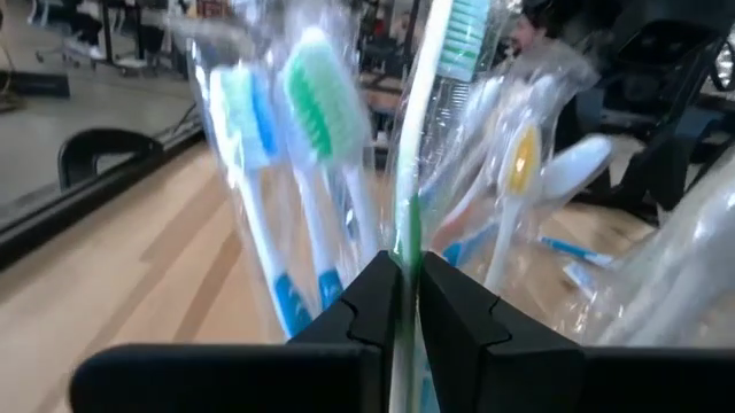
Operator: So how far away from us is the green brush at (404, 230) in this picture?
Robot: approx. 4.0 in
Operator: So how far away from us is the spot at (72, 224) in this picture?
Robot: approx. 12.3 in
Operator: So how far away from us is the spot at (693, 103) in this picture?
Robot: approx. 10.5 in
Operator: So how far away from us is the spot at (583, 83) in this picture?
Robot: approx. 10.7 in
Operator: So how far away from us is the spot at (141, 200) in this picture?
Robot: approx. 14.7 in
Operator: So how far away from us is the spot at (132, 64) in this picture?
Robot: approx. 167.5 in
